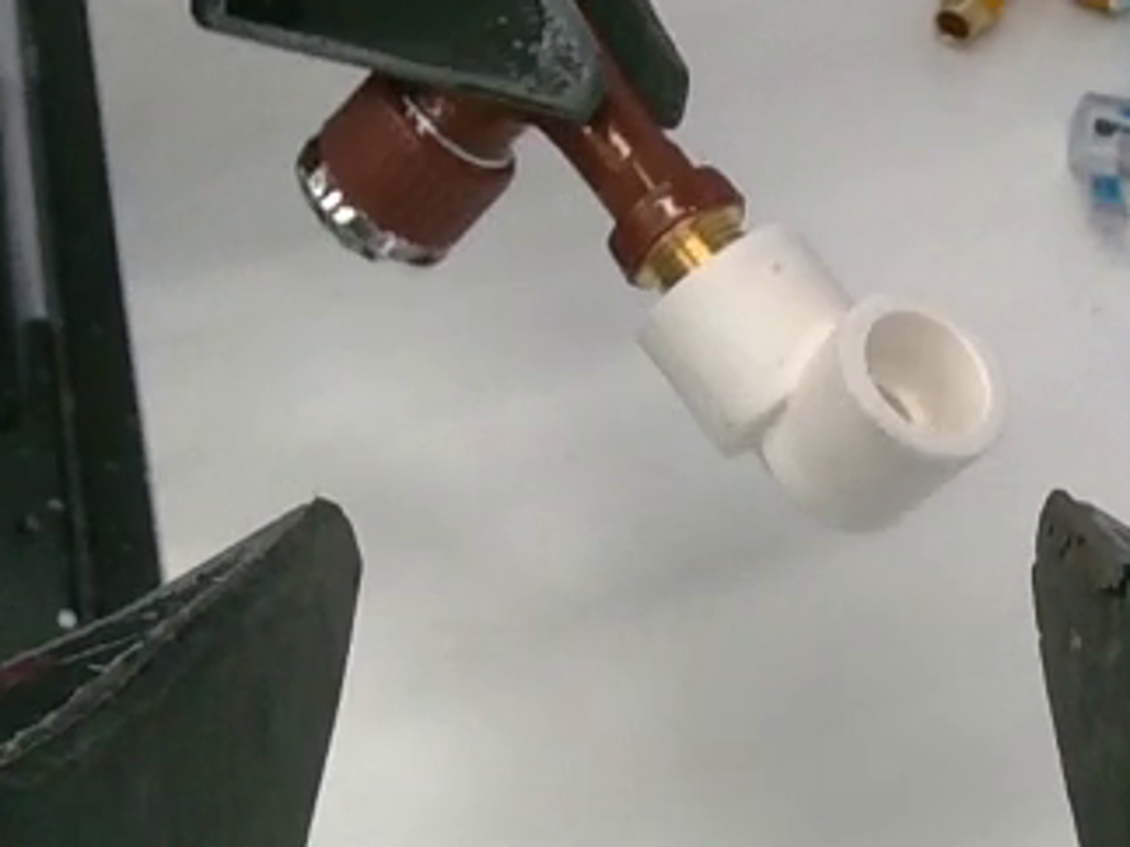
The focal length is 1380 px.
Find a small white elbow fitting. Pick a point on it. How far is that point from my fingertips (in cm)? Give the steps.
Where the fingertips would meet: at (696, 541), depth ≈ 14.9 cm
Small white elbow fitting: at (865, 397), depth ≈ 22.9 cm
Ahead = object depth − fingertip depth = 22.9 − 14.9 = 8.0 cm
Right of the fingertips ≈ 2.6 cm
Down from the fingertips ≈ -1.3 cm
Distance = √(ahead² + right² + down²) = √(8.0² + 2.6² + (-1.3)²) = 8.5 cm
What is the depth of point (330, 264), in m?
0.53
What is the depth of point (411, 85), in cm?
27.5
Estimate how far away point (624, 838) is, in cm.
41.2
